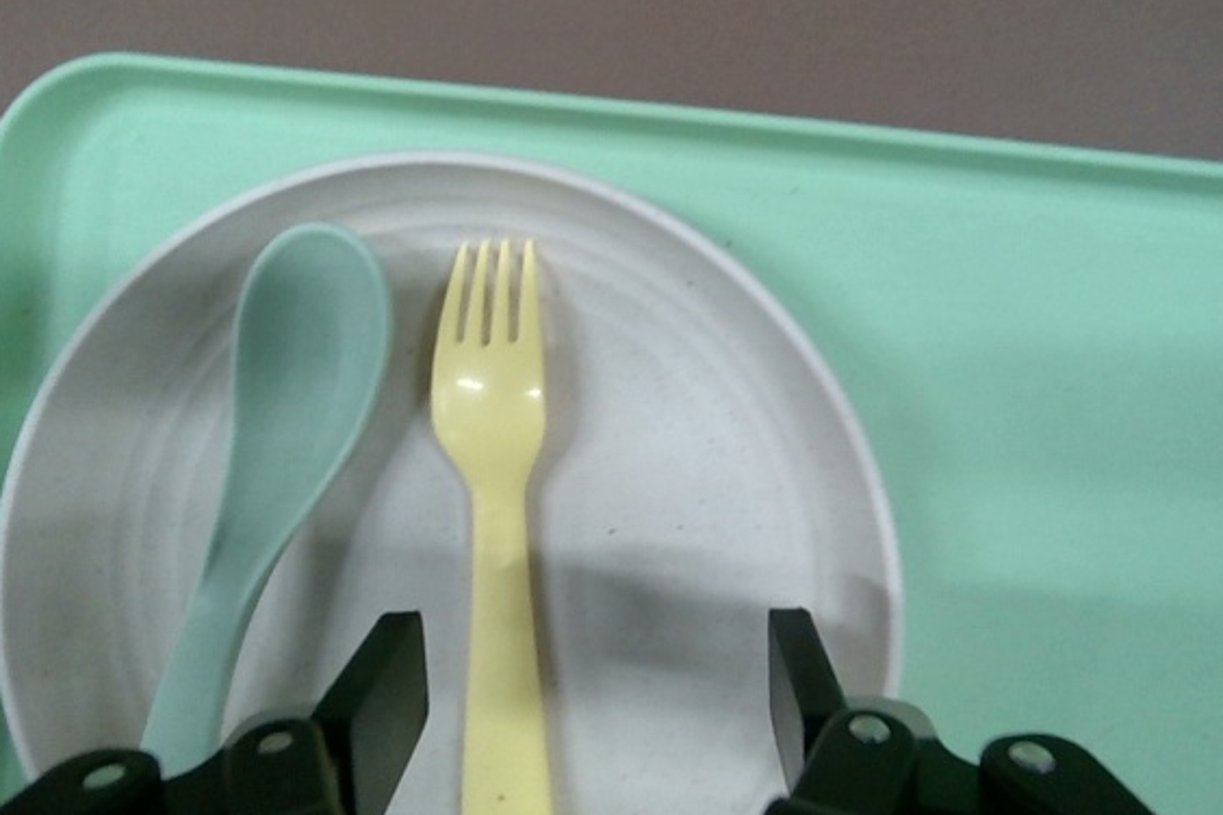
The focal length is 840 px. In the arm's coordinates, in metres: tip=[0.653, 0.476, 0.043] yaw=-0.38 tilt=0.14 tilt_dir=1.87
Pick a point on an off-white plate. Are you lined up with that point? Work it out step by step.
Off-white plate: at (690, 467)
Spot straight below the gripper: (618, 585)
Error right in the picture ≈ 0.018 m
Error up in the picture ≈ 0.029 m
Picture right, in the arm's axes = (cos(yaw), sin(yaw)) = (cos(-0.38), sin(-0.38)) = (0.929, -0.371)
Picture up, in the arm's axes = (-sin(yaw), cos(yaw)) = (0.371, 0.929)
Move = error right * picture right + error up * picture up = 0.018 * (0.929, -0.371) + 0.029 * (0.371, 0.929) = (0.027, 0.020) m
New position = tip + move = (0.653, 0.476) + (0.027, 0.020) = (0.680, 0.496) m
Length of the move = sqrt(0.027^2 + 0.020^2) = 0.034 m
Lined up (within 0.02 m)? 0.034 >= 0.02, so no
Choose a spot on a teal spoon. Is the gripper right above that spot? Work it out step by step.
Teal spoon: at (280, 402)
Spot straight below the gripper: (618, 585)
Error right in the picture ≈ -0.073 m
Error up in the picture ≈ 0.046 m
Picture right, in the arm's axes = (cos(yaw), sin(yaw)) = (cos(-0.38), sin(-0.38)) = (0.929, -0.371)
Picture up, in the arm's axes = (-sin(yaw), cos(yaw)) = (0.371, 0.929)
Move = error right * picture right + error up * picture up = -0.073 * (0.929, -0.371) + 0.046 * (0.371, 0.929) = (-0.051, 0.070) m
New position = tip + move = (0.653, 0.476) + (-0.051, 0.070) = (0.602, 0.546) m
Length of the move = sqrt((-0.051)^2 + 0.070^2) = 0.087 m
Lined up (within 0.02 m)? 0.087 >= 0.02, so no
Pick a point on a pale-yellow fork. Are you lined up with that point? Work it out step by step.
Pale-yellow fork: at (497, 467)
Spot straight below the gripper: (618, 585)
Error right in the picture ≈ -0.026 m
Error up in the picture ≈ 0.030 m
Picture right, in the arm's axes = (cos(yaw), sin(yaw)) = (cos(-0.38), sin(-0.38)) = (0.929, -0.371)
Picture up, in the arm's axes = (-sin(yaw), cos(yaw)) = (0.371, 0.929)
Move = error right * picture right + error up * picture up = -0.026 * (0.929, -0.371) + 0.030 * (0.371, 0.929) = (-0.013, 0.038) m
New position = tip + move = (0.653, 0.476) + (-0.013, 0.038) = (0.640, 0.514) m
Length of the move = sqrt((-0.013)^2 + 0.038^2) = 0.040 m
Lined up (within 0.02 m)? 0.040 >= 0.02, so no
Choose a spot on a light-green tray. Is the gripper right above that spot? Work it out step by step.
Light-green tray: at (1080, 378)
Spot straight below the gripper: (618, 585)
Error right in the picture ≈ 0.110 m
Error up in the picture ≈ 0.048 m
Picture right, in the arm's axes = (cos(yaw), sin(yaw)) = (cos(-0.38), sin(-0.38)) = (0.929, -0.371)
Picture up, in the arm's axes = (-sin(yaw), cos(yaw)) = (0.371, 0.929)
Move = error right * picture right + error up * picture up = 0.110 * (0.929, -0.371) + 0.048 * (0.371, 0.929) = (0.120, 0.004) m
New position = tip + move = (0.653, 0.476) + (0.120, 0.004) = (0.773, 0.480) m
Length of the move = sqrt(0.120^2 + 0.004^2) = 0.120 m
Lined up (within 0.02 m)? 0.120 >= 0.02, so no
